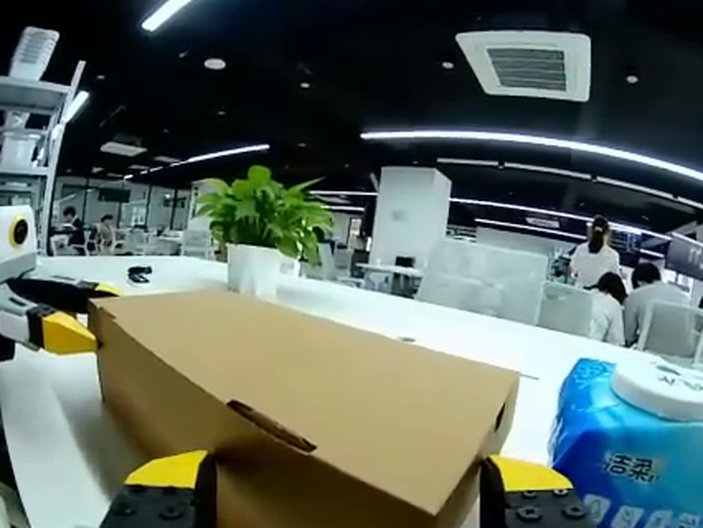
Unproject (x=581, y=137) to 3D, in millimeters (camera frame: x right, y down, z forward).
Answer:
(2621, -1520, 3153)

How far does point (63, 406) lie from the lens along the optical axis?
0.20 metres

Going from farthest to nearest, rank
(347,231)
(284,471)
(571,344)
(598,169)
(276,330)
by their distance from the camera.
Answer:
1. (347,231)
2. (598,169)
3. (571,344)
4. (276,330)
5. (284,471)

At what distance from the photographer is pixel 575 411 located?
0.384 ft

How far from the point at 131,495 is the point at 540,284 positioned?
125.8 centimetres

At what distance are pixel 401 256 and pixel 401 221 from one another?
58.6cm

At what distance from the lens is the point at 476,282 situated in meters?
1.21

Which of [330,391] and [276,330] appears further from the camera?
[276,330]

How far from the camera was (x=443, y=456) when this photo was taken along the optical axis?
3.64 inches

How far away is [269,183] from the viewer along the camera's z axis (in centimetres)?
85.4

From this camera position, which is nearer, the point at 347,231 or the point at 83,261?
the point at 83,261

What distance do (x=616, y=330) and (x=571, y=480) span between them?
215.3 centimetres

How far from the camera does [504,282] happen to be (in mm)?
1159

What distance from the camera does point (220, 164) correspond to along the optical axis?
17.602 ft

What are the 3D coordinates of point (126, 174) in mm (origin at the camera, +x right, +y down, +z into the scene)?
(-3924, -1711, 5061)

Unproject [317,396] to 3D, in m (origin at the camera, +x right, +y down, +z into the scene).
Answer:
(-0.013, 0.051, 0.126)

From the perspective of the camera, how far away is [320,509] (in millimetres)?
84

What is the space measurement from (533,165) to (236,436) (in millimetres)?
5570

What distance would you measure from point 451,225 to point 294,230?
5.33 m

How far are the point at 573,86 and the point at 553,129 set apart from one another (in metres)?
1.22

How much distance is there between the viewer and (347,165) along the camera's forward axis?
5.77 meters

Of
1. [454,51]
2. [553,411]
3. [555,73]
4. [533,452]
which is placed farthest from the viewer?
[454,51]

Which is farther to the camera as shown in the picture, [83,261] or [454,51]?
[454,51]
